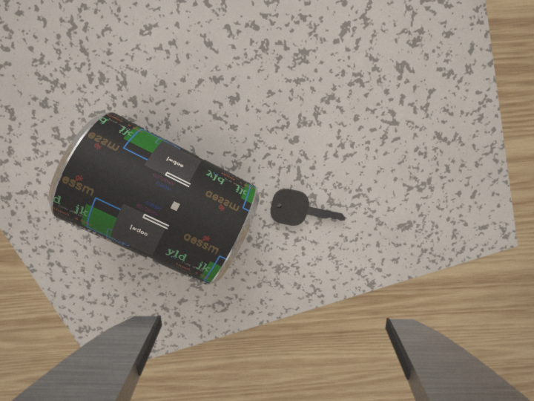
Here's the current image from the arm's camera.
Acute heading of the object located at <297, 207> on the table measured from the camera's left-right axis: 13 degrees
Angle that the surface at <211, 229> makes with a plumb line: 69 degrees
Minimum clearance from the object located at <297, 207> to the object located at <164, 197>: 2 centimetres
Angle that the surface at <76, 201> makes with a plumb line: 80 degrees
